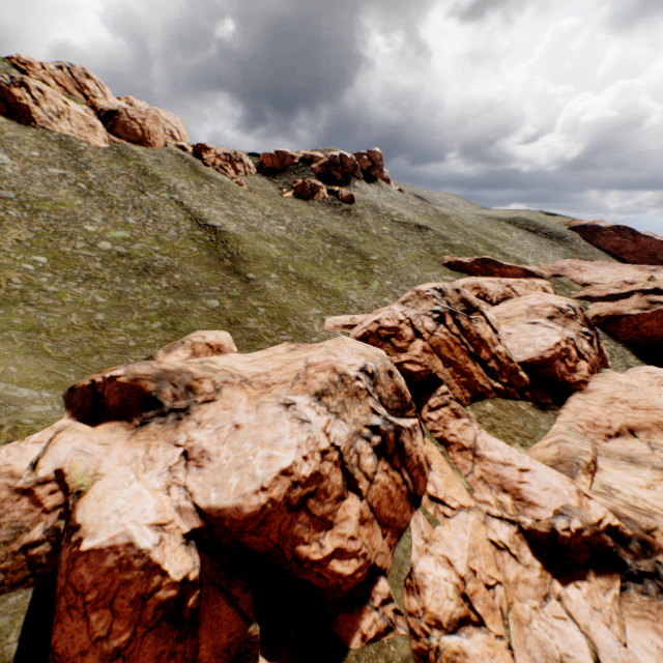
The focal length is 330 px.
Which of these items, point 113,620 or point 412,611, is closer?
point 113,620

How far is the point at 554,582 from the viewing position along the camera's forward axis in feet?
58.0

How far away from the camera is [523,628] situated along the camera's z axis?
16.0 metres

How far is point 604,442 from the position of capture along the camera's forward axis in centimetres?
2720

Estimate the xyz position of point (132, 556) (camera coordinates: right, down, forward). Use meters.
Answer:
(-7.47, 8.44, 12.41)

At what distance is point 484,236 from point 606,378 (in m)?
45.4

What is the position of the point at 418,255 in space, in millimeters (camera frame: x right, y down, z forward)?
(14743, -12977, 56500)

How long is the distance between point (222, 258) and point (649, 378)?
47.1 meters

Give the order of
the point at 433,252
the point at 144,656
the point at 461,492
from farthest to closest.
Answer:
the point at 433,252, the point at 461,492, the point at 144,656

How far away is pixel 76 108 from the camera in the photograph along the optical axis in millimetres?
51688

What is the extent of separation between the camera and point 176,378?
2108 centimetres

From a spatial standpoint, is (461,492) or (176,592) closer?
(176,592)

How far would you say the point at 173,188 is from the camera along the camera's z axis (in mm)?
47344

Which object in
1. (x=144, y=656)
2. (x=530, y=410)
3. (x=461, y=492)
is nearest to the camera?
(x=144, y=656)

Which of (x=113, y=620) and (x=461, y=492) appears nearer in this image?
(x=113, y=620)

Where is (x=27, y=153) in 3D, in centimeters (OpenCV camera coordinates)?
(-3712, -2169, 4047)

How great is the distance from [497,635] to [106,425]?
22.5 metres

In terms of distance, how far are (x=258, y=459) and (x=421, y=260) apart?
47.2 meters

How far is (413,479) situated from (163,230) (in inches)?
1482

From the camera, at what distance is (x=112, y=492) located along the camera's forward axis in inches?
569

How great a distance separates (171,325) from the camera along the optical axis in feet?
93.4

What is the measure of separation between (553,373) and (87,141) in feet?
224

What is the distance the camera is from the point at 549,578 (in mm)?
17859
